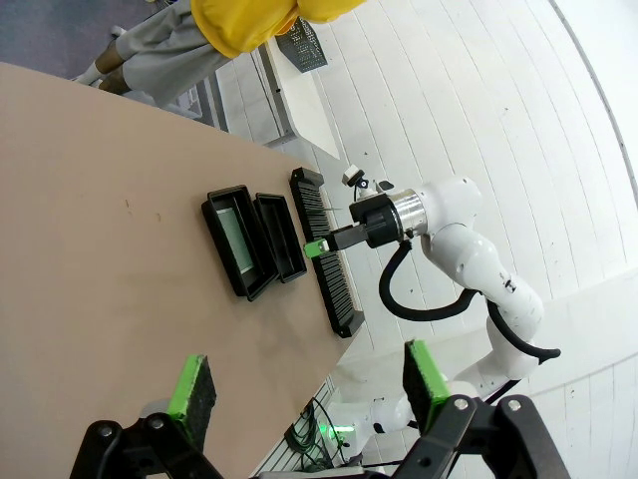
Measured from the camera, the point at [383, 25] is 79.6 inches away.
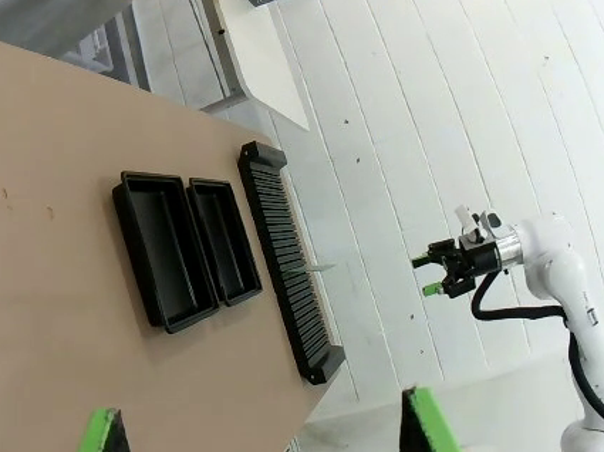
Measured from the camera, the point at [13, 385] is 13.7 inches away.
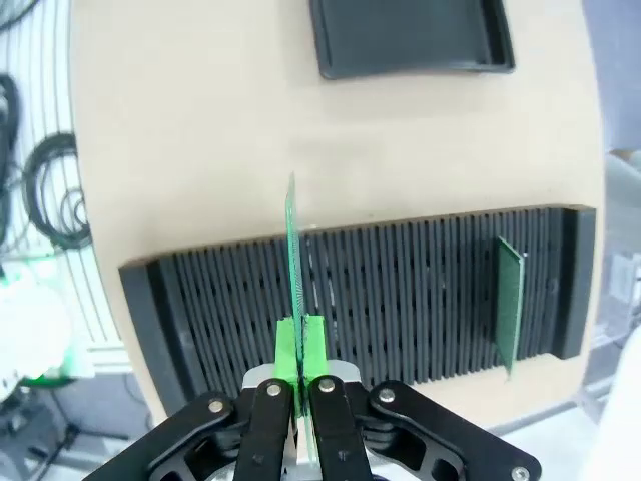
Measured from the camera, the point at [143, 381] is 14.9 inches away.
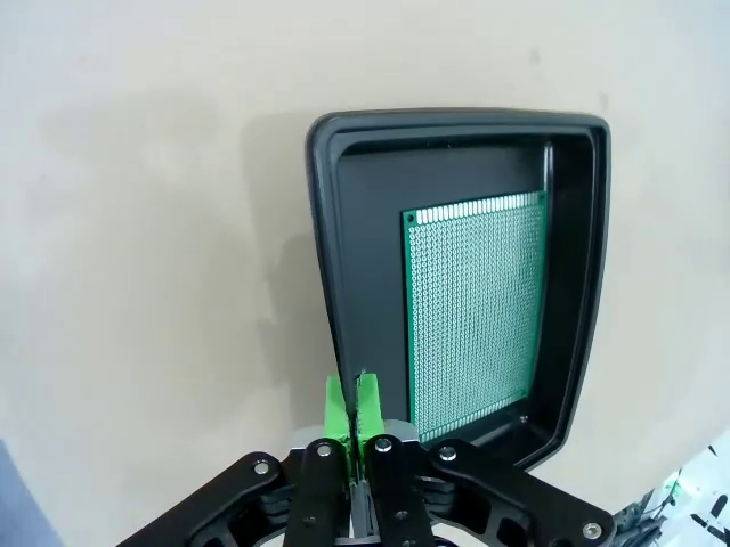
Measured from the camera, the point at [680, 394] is 12.5 inches away.
